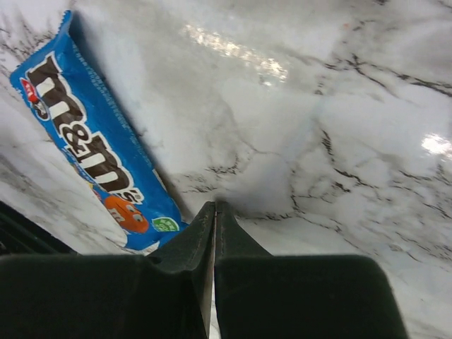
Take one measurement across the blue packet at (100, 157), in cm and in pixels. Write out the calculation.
True span ≈ 12.4 cm
Edges: (41, 48), (148, 246)
Span in the image = √((148 - 41)² + (246 - 48)²) = 225 px
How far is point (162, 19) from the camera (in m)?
0.108
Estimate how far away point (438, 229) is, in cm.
10.7
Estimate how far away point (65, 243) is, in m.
0.286
